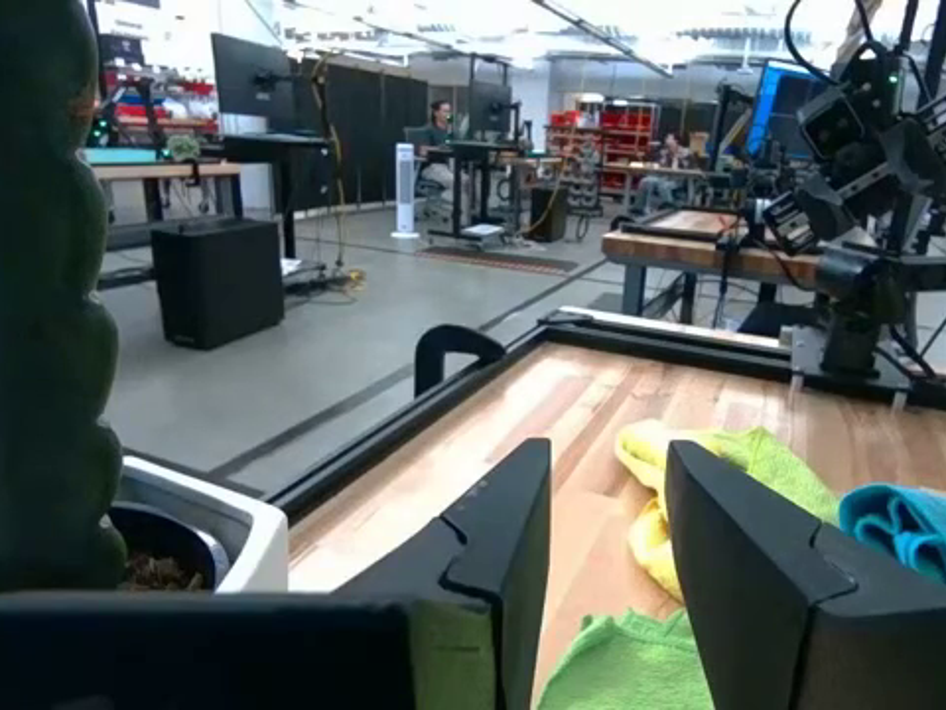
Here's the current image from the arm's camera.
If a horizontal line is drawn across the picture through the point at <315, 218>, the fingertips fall below it.
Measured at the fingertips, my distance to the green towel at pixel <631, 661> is 9 inches.
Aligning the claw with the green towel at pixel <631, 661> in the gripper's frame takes 1 inch right and 7 inches down.
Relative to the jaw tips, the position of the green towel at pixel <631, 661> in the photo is lower.
